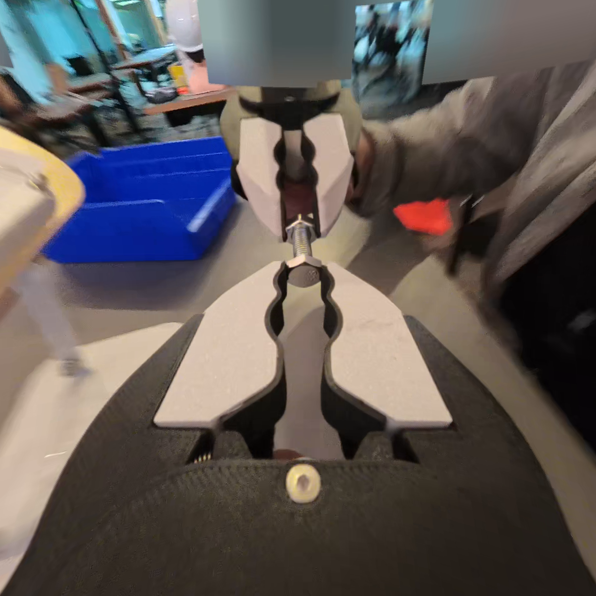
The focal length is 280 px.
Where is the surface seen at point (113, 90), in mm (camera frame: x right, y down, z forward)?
(-2144, -2420, 3249)

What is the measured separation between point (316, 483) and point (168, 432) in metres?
0.034

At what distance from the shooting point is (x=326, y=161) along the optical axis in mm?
162

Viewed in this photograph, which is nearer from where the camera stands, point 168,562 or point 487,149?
point 168,562

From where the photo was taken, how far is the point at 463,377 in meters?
0.072

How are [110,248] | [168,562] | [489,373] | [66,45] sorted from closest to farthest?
1. [168,562]
2. [489,373]
3. [110,248]
4. [66,45]

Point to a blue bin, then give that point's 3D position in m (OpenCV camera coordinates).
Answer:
(145,203), at (-0.178, -0.111, 0.331)

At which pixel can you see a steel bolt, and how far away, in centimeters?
[299,243], 14.2 centimeters

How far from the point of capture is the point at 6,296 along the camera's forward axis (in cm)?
43.2

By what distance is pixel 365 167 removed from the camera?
0.303m

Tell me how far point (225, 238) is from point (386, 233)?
24.1 cm

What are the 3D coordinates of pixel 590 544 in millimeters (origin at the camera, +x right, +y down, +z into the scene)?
(165, 138, 158)

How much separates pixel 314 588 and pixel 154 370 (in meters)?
0.058

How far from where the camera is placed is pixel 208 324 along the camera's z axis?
3.59 inches

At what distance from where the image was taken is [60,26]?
14.663 feet

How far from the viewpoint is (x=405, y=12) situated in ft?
11.471

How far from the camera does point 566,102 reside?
0.240 meters

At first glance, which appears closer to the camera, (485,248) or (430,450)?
(430,450)

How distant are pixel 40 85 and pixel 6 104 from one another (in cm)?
183.8
